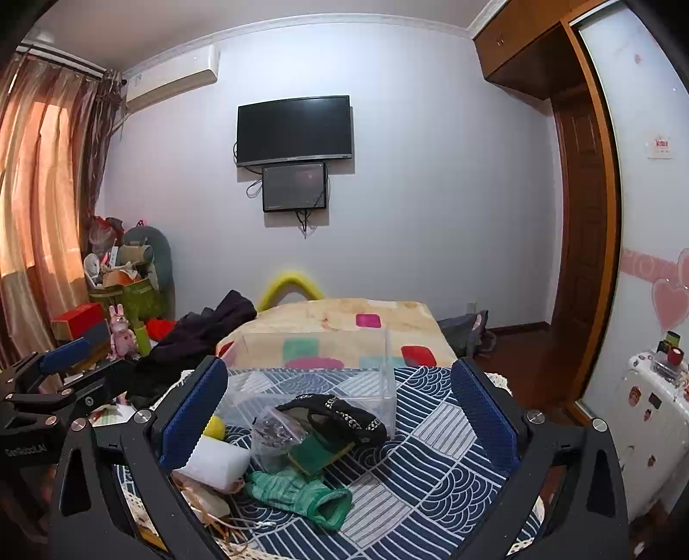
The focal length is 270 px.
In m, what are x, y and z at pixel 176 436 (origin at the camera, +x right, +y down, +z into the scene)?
(-0.055, 0.051, 0.064)

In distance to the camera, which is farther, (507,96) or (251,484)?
(507,96)

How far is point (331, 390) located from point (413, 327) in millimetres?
553

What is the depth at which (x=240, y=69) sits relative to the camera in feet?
4.456

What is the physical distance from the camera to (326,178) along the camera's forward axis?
1547mm

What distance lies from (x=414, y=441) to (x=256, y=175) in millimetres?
1680

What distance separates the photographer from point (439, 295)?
178.5 centimetres

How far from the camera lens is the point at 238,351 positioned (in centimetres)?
42.0

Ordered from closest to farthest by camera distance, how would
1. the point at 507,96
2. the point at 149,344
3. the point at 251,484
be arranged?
the point at 251,484 < the point at 149,344 < the point at 507,96

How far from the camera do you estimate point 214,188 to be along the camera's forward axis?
5.124 feet

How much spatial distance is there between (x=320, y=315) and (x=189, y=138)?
1608mm

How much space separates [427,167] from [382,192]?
351 millimetres

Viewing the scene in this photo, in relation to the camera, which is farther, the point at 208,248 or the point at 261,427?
the point at 208,248

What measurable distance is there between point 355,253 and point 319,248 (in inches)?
9.00

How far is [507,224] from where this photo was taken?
1.675 m

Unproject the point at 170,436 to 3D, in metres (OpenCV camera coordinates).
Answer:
(-0.055, 0.049, 0.061)

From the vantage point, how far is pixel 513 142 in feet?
5.016

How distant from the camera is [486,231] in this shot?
5.528 ft

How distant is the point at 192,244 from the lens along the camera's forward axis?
163.9 centimetres

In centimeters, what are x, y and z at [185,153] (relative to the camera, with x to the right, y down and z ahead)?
(-111.2, -89.9, 148.8)

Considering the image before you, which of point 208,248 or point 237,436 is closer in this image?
point 237,436

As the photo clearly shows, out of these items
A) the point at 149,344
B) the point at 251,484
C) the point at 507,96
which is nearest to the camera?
the point at 251,484

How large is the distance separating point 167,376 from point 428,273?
1593 mm
